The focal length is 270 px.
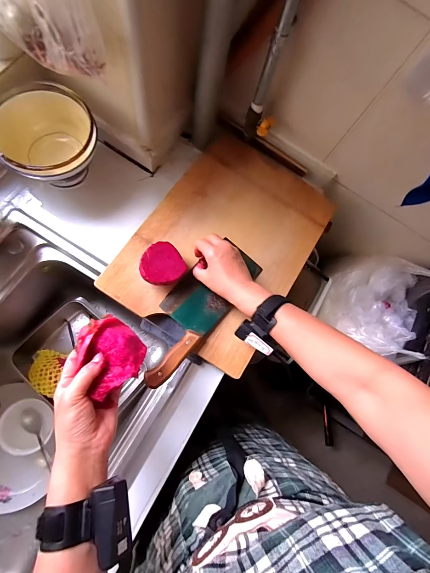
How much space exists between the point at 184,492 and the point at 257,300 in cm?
33.6

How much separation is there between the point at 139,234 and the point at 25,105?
28.2cm

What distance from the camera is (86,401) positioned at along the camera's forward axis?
32.8cm

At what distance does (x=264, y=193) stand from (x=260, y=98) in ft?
0.57

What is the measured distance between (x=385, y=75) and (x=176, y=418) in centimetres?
68.5

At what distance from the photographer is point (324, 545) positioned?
20.4 centimetres

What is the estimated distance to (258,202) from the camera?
22.93 inches

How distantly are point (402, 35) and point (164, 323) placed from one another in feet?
1.89

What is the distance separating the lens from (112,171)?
2.039 feet

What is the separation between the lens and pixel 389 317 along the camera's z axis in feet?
2.19

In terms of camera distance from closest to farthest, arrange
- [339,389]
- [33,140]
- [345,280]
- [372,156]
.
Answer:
1. [339,389]
2. [33,140]
3. [372,156]
4. [345,280]

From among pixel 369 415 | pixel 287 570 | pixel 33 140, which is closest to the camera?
pixel 287 570

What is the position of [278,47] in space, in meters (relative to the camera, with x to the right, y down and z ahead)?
(0.099, -0.375, 0.430)

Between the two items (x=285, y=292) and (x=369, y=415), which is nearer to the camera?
(x=369, y=415)

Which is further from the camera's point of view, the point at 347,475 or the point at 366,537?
the point at 347,475

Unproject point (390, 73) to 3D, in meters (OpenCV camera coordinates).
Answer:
(0.278, -0.338, 0.434)

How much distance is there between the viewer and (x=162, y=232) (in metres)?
0.54

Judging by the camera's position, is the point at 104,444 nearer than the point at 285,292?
Yes

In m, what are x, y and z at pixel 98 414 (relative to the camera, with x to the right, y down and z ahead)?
(-0.152, 0.166, 0.355)

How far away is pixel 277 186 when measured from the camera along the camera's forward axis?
596mm

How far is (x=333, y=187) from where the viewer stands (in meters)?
0.67

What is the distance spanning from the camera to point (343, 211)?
713 mm

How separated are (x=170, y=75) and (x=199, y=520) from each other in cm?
69.2
